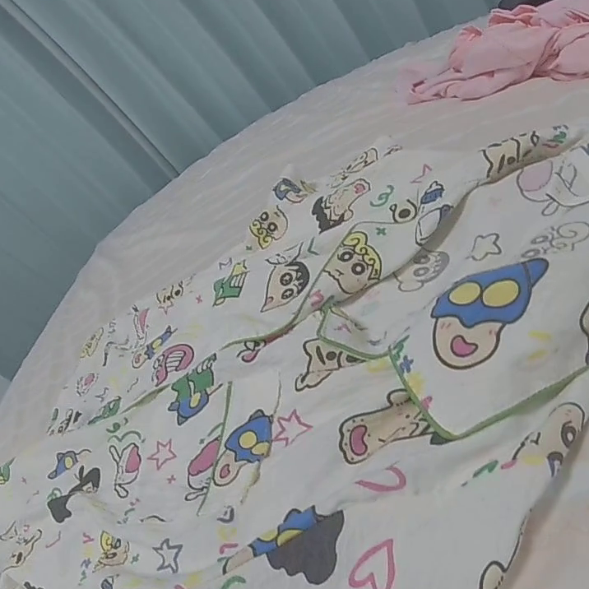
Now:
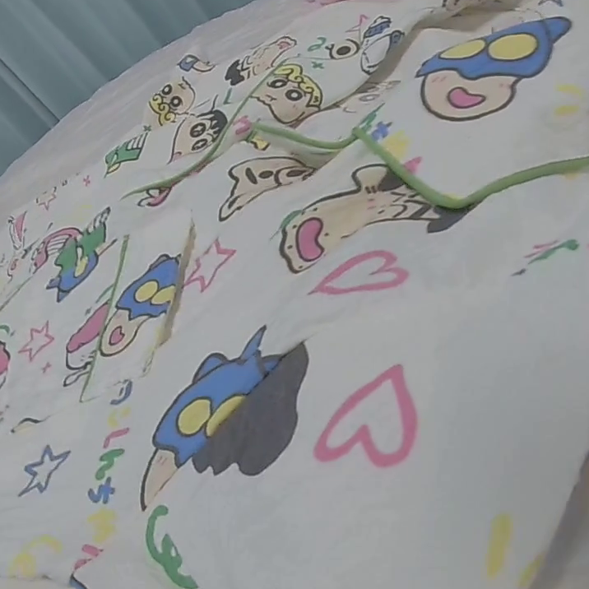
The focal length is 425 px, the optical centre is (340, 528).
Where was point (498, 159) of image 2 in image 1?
[478, 404]
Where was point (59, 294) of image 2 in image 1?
[179, 418]
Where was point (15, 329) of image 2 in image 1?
[145, 437]
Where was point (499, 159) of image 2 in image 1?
[479, 404]
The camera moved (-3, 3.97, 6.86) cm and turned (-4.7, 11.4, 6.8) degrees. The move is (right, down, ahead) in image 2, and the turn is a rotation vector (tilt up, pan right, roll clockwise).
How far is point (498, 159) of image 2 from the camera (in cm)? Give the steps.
Match in image 1: (478, 404)
Lens distortion: too large to triangulate
Depth by eye ≈ 9.4 cm
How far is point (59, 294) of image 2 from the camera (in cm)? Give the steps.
Match in image 1: (179, 418)
Lens distortion: too large to triangulate
Depth by eye ≈ 18.1 cm
